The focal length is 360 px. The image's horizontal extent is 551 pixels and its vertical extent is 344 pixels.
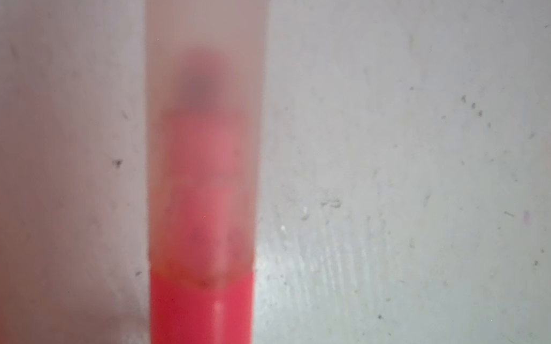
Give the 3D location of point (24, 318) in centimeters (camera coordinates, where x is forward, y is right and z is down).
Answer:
(6.6, -5.4, 3.0)

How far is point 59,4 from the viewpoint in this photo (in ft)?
0.211

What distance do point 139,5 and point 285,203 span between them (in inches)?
2.32

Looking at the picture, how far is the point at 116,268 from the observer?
78 millimetres

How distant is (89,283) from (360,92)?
0.288 feet

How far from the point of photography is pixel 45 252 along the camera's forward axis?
6.8 cm

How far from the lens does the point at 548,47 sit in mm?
165

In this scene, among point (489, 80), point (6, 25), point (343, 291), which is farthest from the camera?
point (489, 80)

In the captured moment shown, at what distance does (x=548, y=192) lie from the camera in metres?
0.184

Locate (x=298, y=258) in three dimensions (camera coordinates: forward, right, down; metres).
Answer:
(0.109, 0.006, 0.024)

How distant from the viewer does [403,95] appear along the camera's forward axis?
0.404 feet

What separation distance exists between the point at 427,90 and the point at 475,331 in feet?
0.339

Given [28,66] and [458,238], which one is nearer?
[28,66]

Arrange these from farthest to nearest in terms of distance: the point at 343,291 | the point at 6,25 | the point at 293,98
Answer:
the point at 343,291
the point at 293,98
the point at 6,25

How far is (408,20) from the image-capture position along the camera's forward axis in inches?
4.72

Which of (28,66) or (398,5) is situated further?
(398,5)

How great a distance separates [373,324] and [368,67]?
0.080 meters

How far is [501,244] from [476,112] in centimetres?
5.7

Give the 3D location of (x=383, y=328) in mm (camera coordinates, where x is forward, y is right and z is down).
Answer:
(136, 36, 52)

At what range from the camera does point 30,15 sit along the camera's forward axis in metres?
0.062

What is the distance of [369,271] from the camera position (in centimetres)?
12.7

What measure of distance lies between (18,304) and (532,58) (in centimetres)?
18.5

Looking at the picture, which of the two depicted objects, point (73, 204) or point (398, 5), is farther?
point (398, 5)
